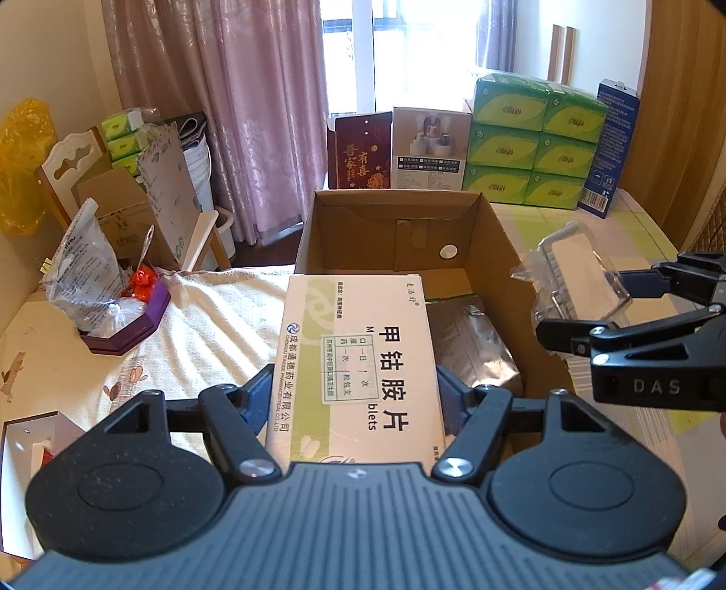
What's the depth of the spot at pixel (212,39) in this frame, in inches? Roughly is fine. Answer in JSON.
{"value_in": 40}
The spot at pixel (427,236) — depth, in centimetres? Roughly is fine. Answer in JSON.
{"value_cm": 43}
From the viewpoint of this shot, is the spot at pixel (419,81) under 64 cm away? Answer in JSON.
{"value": false}
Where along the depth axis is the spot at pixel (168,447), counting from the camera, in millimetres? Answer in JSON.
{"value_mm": 60}
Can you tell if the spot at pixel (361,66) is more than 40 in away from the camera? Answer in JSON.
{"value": true}
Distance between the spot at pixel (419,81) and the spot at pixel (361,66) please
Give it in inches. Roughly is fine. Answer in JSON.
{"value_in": 11}
